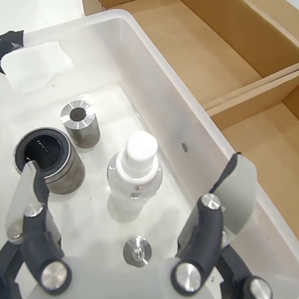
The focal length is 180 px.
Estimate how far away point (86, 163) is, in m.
0.23
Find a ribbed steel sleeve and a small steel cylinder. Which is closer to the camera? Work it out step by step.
Ribbed steel sleeve: pixel (65, 173), depth ~ 15.8 cm
Small steel cylinder: pixel (80, 123), depth ~ 19.2 cm
Compare the depths: 15.8 < 19.2
Closer: ribbed steel sleeve
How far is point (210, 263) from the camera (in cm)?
6.5
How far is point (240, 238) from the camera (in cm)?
14.3
